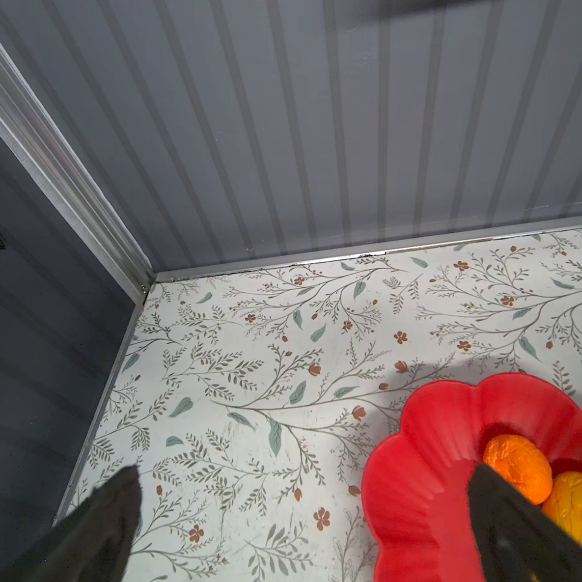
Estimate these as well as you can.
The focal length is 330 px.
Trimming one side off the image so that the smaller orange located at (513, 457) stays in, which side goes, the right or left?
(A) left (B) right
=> (A)
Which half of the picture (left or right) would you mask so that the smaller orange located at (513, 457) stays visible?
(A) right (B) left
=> (B)
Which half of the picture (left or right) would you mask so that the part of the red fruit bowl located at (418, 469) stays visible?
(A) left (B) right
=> (A)
